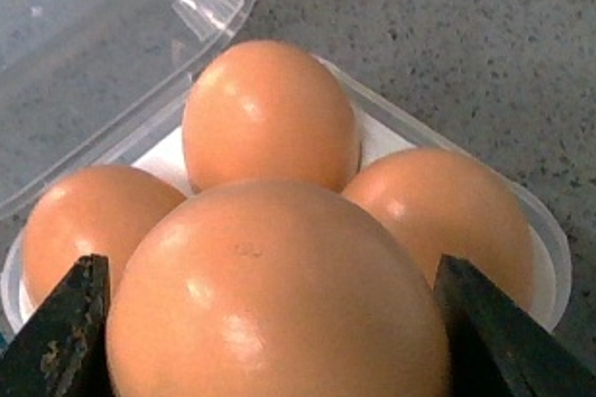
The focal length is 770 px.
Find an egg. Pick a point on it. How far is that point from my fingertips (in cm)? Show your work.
Where the fingertips would meet: pixel (253, 285), depth ~ 10.0 cm
Egg: pixel (279, 353), depth ~ 7.8 cm
Forward = object depth - fingertip depth = 7.8 - 10.0 = -2.2 cm
Right of the fingertips ~ 0.1 cm
Down from the fingertips ~ 0.2 cm
Straight-line distance = sqrt(forward**2 + right**2 + down**2) = sqrt((-2.2)**2 + 0.1**2 + 0.2**2) = 2.2 cm
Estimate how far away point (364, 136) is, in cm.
18.0
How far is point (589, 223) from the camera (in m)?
0.198
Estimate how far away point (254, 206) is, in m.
0.089
